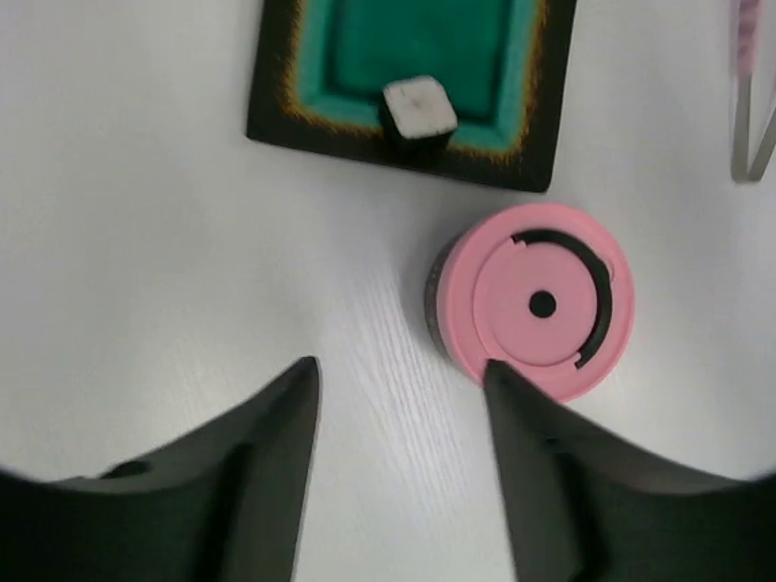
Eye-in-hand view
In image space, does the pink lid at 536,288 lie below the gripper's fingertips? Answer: no
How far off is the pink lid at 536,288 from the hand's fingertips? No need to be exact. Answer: 184 mm
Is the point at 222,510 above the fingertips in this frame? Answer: no
